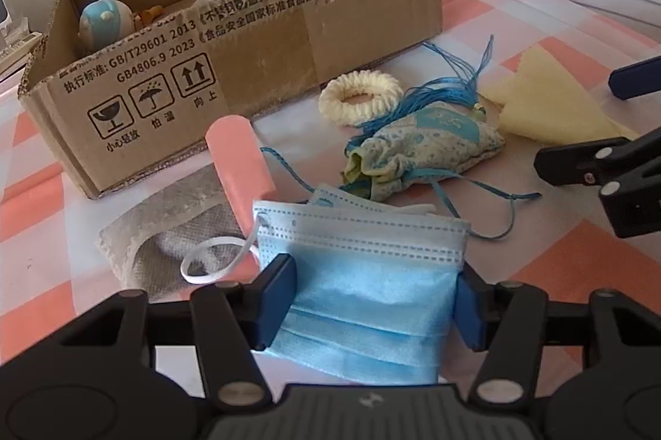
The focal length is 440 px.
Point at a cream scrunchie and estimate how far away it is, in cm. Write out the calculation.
Pixel: (376, 84)
Edges: (319, 112), (397, 81)
Span in pixels = sqrt((397 - 319)^2 + (112 - 81)^2) = 84 px
True span: about 4.7 cm
Depth = focal length * true span / span in pixels = 440 * 4.7 / 84 = 24.6 cm
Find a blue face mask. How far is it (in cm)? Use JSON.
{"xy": [376, 270], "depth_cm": 13.1}
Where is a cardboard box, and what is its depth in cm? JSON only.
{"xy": [124, 111], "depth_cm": 19.8}
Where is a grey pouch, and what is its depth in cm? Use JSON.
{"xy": [146, 244], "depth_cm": 16.5}
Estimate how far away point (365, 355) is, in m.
0.130
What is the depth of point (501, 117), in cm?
21.0
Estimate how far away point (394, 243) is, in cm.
13.1
